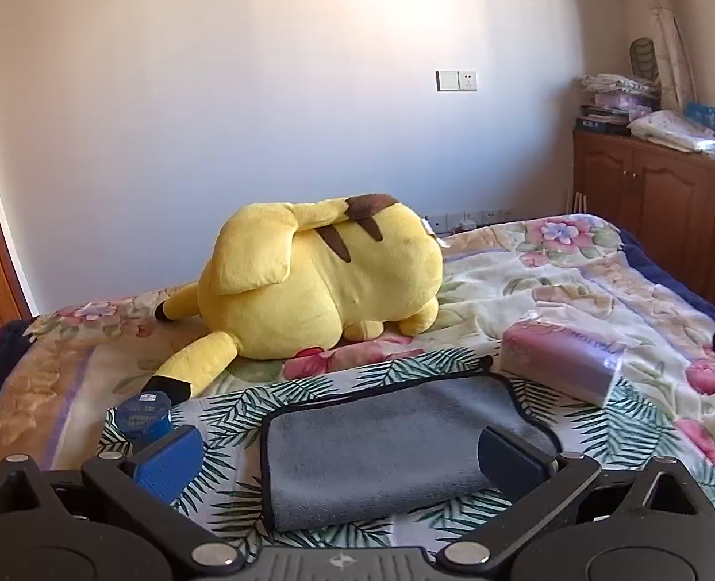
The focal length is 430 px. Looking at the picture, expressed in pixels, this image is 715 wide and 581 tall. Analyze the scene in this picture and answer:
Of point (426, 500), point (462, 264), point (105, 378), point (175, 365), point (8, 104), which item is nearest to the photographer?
point (426, 500)

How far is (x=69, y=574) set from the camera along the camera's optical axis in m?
0.042

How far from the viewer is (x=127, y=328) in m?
0.695

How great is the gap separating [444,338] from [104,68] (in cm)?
141.2

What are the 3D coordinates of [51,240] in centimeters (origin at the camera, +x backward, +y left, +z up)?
(-133.3, 116.8, 22.1)

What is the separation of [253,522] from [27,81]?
5.424 ft

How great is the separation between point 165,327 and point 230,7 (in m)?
1.143

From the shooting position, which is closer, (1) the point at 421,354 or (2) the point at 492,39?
(1) the point at 421,354

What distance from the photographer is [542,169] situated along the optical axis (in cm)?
162.6

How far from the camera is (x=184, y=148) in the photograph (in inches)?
52.72

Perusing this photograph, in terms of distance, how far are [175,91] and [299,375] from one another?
3.905 feet

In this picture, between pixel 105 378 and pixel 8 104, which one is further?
pixel 8 104

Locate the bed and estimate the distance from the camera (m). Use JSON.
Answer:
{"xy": [541, 275], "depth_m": 0.772}

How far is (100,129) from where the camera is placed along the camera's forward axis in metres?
1.231

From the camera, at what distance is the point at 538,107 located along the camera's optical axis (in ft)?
4.976

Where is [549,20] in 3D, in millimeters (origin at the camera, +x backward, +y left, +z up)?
(-1372, -785, 1124)

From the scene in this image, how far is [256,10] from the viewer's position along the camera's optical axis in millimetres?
1200

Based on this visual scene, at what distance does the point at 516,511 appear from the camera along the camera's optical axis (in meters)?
0.069
